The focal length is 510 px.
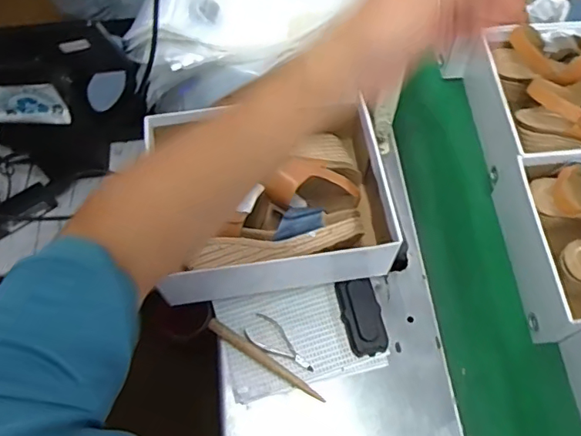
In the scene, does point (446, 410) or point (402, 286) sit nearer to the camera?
point (446, 410)

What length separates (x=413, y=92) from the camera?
0.892 metres

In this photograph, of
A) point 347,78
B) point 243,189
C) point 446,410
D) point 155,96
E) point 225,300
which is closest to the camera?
point 347,78

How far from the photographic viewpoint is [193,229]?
14.21 inches

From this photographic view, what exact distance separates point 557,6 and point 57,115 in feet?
2.597

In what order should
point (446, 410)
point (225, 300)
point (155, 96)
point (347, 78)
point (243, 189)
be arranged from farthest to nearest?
1. point (155, 96)
2. point (225, 300)
3. point (446, 410)
4. point (243, 189)
5. point (347, 78)

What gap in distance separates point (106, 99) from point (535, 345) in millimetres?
753

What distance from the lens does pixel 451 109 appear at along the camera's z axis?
877 mm

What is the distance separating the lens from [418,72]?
904 mm

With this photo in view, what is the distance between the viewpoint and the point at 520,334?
2.255 ft

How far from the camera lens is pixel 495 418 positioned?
648 millimetres

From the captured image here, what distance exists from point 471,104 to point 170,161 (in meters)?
0.698

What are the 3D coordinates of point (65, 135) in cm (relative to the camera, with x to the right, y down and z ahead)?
(-37.5, -13.6, 84.6)

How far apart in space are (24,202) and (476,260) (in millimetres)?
690

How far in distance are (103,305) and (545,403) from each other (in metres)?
0.579

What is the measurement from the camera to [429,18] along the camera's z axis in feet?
1.086

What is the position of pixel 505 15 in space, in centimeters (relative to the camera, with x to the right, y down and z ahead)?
(38.2, -36.0, 90.3)

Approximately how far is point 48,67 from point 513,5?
76.4 centimetres

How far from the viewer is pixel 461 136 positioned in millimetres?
854

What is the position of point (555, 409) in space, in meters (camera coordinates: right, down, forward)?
(0.333, 0.241, 0.640)

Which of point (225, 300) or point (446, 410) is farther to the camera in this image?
point (225, 300)

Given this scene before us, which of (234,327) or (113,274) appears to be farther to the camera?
(234,327)

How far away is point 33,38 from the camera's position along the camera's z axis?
1.968 ft
